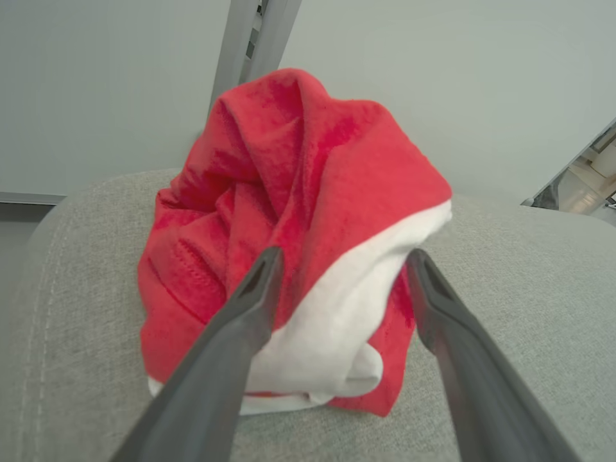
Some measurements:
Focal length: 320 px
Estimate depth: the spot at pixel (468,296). about 23.1 centimetres
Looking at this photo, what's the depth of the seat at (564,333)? about 24.1 centimetres
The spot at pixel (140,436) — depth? about 5.5 centimetres
